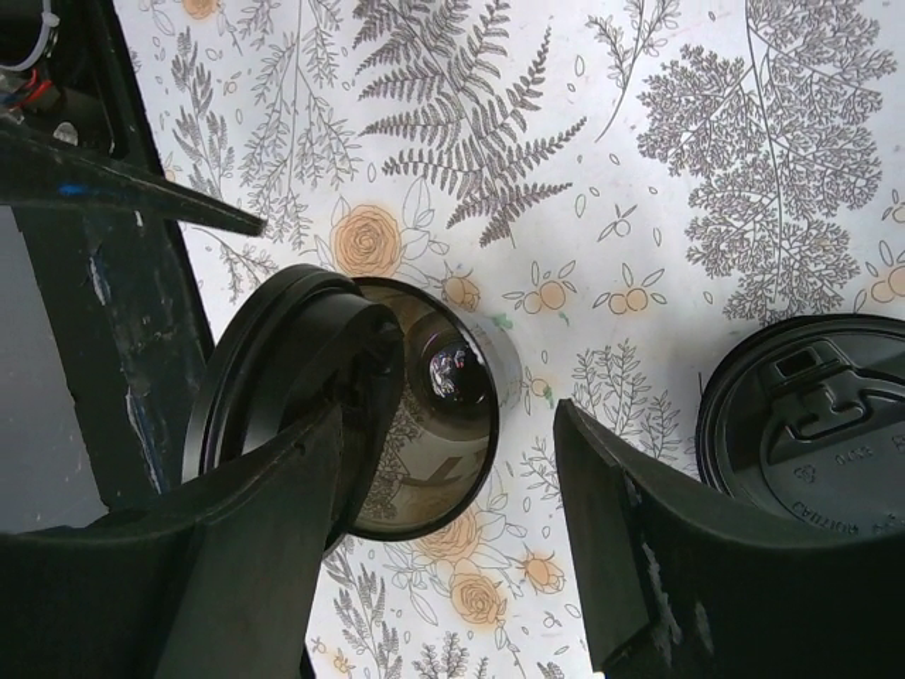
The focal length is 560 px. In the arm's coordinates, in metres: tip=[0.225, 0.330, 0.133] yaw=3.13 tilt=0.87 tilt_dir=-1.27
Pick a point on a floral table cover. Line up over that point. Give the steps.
Floral table cover: pixel (639, 183)
Spot straight below the gripper: (537, 373)
Offset right in the image ≈ 0.044 m
Offset up in the image ≈ 0.084 m
Image right, in the arm's axes = (cos(yaw), sin(yaw)) = (cos(3.13), sin(3.13)) = (-1.000, 0.012)
Image up, in the arm's axes = (-sin(yaw), cos(yaw)) = (-0.012, -1.000)
Move = offset right × image right + offset up × image up = 0.044 × (-1.000, 0.012) + 0.084 × (-0.012, -1.000) = (-0.045, -0.083) m
New position = tip + move = (0.225, 0.330) + (-0.045, -0.083) = (0.180, 0.247) m
Distance to move = √((-0.045)² + (-0.083)²) = 0.094 m
Already lined up (within 0.02 m)? 0.094 ≥ 0.02, so no
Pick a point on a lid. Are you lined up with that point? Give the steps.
Lid: pixel (802, 409)
Spot straight below the gripper: (537, 373)
Offset right in the image ≈ 0.100 m
Offset up in the image ≈ -0.005 m
Image right, in the arm's axes = (cos(yaw), sin(yaw)) = (cos(3.13), sin(3.13)) = (-1.000, 0.012)
Image up, in the arm's axes = (-sin(yaw), cos(yaw)) = (-0.012, -1.000)
Move = offset right × image right + offset up × image up = 0.100 × (-1.000, 0.012) + (-0.005) × (-0.012, -1.000) = (-0.100, 0.006) m
New position = tip + move = (0.225, 0.330) + (-0.100, 0.006) = (0.125, 0.336) m
Distance to move = √((-0.100)² + 0.006²) = 0.100 m
Lined up (within 0.02 m)? 0.100 ≥ 0.02, so no
